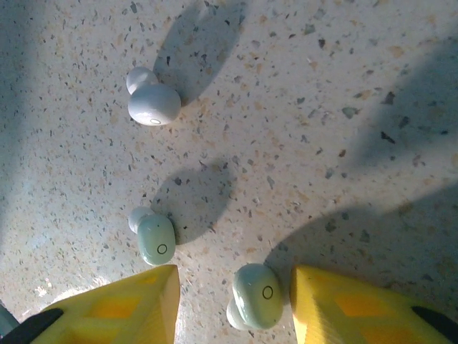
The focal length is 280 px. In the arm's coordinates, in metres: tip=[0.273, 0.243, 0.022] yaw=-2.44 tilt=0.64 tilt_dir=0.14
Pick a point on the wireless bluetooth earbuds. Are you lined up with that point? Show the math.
Wireless bluetooth earbuds: at (257, 294)
Where the gripper would land if it went straight down: (234, 278)
Error right in the image ≈ 0.007 m
Error up in the image ≈ -0.004 m
Image right, in the arm's axes = (cos(yaw), sin(yaw)) = (cos(-2.44), sin(-2.44)) = (-0.764, -0.645)
Image up, in the arm's axes = (-sin(yaw), cos(yaw)) = (0.645, -0.764)
Move = error right × image right + error up × image up = 0.007 × (-0.764, -0.645) + (-0.004) × (0.645, -0.764) = (-0.008, -0.001) m
Target = tip + move = (0.273, 0.243) + (-0.008, -0.001) = (0.265, 0.242) m
Length of the move = √((-0.008)² + (-0.001)²) = 0.008 m
Lined up (within 0.02 m)? 0.008 < 0.02, so yes
